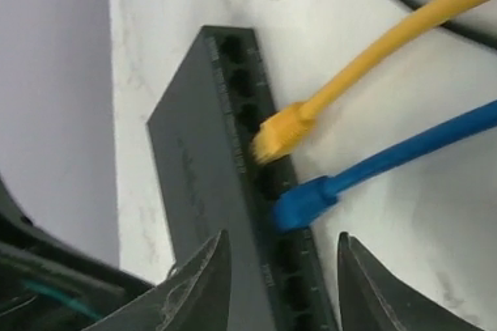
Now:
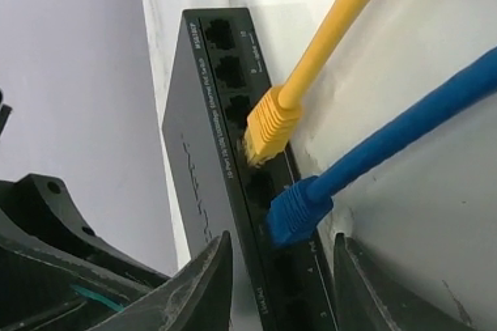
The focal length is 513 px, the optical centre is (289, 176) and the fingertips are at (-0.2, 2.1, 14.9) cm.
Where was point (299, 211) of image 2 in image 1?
[311, 204]
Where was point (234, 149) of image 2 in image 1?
[245, 149]
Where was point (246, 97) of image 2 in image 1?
[254, 105]
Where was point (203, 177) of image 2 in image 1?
[203, 171]
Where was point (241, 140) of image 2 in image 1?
[250, 142]
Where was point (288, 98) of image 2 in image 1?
[310, 113]
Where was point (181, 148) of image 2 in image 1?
[174, 144]
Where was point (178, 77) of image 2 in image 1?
[183, 82]
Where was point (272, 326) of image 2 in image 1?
[275, 295]
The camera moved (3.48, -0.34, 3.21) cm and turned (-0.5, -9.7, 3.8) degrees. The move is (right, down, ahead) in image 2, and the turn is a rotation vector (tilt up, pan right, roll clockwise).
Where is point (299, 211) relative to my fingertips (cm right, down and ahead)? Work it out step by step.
Same point in image 1: (311, 204)
Lens distortion: small
Without the rotation = (311, 204) rotated by (0.5, 9.7, -3.8) degrees = (401, 196)
Disparity in x = 401 - 299 = 102 px
Pixels from centre = 401 - 289 = 112 px
Depth = (focal length * move right - pixels from centre * move ahead) / disparity = (513 * 3.48 - 112 * 3.21) / 102 = (1785.24 - 359.52) / 102 = 1425.72 / 102 = 14.0 cm
Right of the camera = (x - centre x) * depth / focal length = (299 - 289) * 14.0 / 513 = 0.3 cm
Down from the camera = (y - centre y) * depth / focal length = (211 - 176) * 14.0 / 513 = 1.0 cm
Offset = (right, down, depth) - fingertips = (0.3, 1.0, 14.0) - (-0.2, 2.1, 14.9) = (0.5, -1.1, -0.9) cm
Between the fingers? maybe
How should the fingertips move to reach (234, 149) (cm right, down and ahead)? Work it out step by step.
Same point in image 1: (245, 149)
Lens distortion: small
Without the rotation = (245, 149) rotated by (0.5, 9.7, -3.8) degrees = (330, 145)
Disparity in x = 330 - 234 = 96 px
Pixels from centre = 330 - 289 = 41 px
Depth = (focal length * move right - pixels from centre * move ahead) / disparity = (513 * 3.48 - 41 * 3.21) / 96 = (1785.24 - 131.61) / 96 = 1653.63 / 96 = 17.2 cm
Right of the camera = (x - centre x) * depth / focal length = (234 - 289) * 17.2 / 513 = -1.8 cm
Down from the camera = (y - centre y) * depth / focal length = (149 - 176) * 17.2 / 513 = -0.9 cm
Offset = (right, down, depth) - fingertips = (-1.8, -0.9, 17.2) - (-0.2, 2.1, 14.9) = (-1.6, -3.0, 2.3) cm
Between the fingers? no
